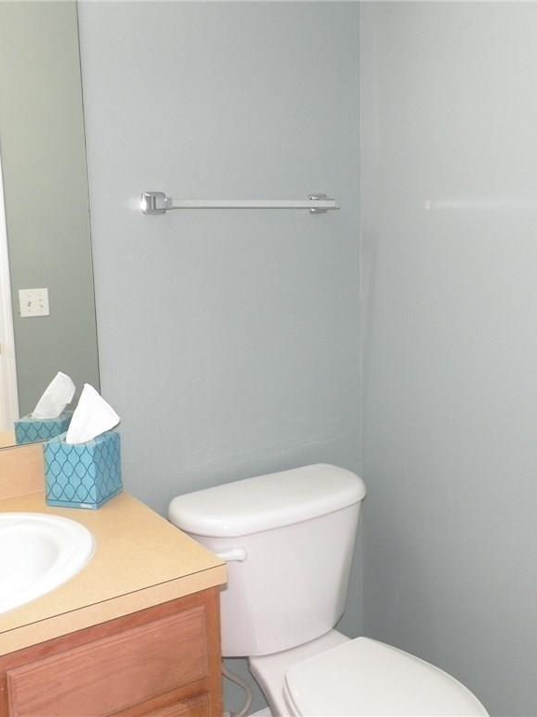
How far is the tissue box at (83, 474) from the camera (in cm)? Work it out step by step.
Edges: (96, 437), (95, 509)
Physical span: about 14.7 cm
Span in the image = sqrt((96 - 95)^2 + (509 - 437)^2) = 72 px
Focal length: about 690 px
Distance from the camera = focal length * physical span / span in the image = 690 * 14.7 / 72 = 140.9 cm
